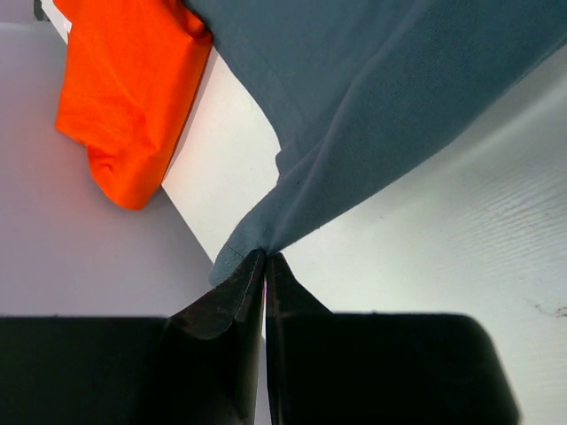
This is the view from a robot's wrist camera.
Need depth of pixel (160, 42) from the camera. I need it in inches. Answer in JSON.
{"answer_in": 11.1}
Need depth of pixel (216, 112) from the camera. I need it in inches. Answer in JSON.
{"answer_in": 12.6}
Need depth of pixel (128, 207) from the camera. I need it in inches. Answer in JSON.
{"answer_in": 16.7}
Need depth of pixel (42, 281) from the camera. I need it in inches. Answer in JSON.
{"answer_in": 14.3}
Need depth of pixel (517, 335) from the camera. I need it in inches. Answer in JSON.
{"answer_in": 8.8}
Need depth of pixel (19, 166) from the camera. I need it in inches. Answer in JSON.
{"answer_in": 15.9}
